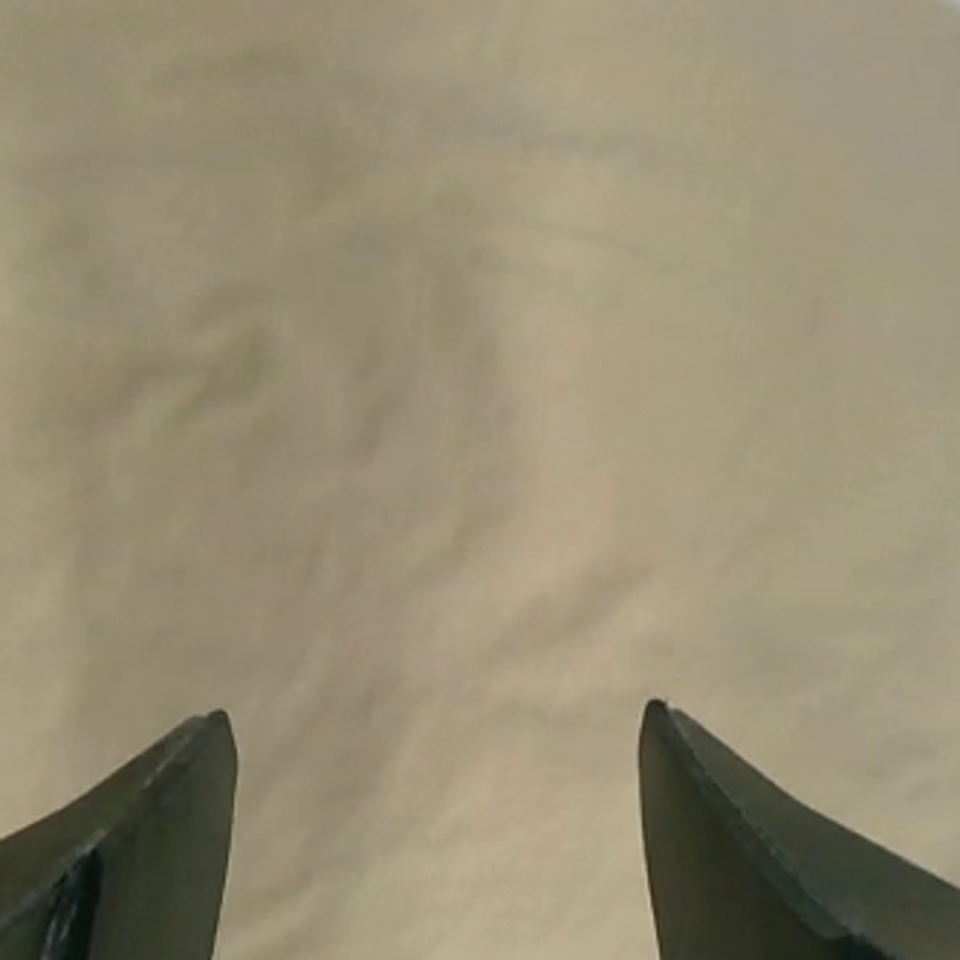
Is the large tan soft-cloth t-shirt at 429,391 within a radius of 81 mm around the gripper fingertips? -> nope
